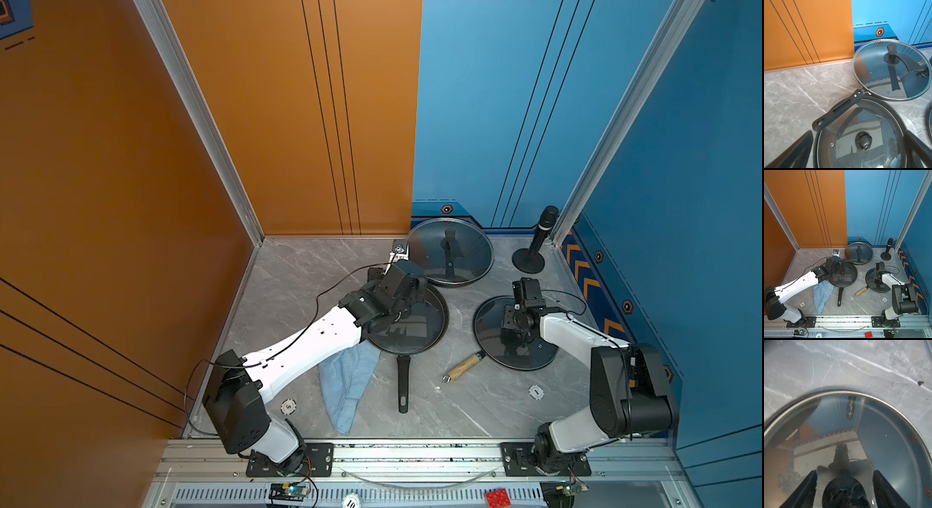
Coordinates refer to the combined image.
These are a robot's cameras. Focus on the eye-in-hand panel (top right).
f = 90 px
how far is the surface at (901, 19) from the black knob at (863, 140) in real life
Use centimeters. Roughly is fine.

approx 50 cm

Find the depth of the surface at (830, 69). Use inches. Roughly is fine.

It's roughly 20 in from the lens.

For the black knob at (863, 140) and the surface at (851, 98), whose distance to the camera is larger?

It's the surface at (851, 98).

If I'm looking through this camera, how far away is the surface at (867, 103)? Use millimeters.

It's 351 mm away.

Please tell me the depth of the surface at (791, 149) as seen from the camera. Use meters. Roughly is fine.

The surface at (791, 149) sits about 0.07 m away.

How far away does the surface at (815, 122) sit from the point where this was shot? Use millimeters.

About 239 mm.

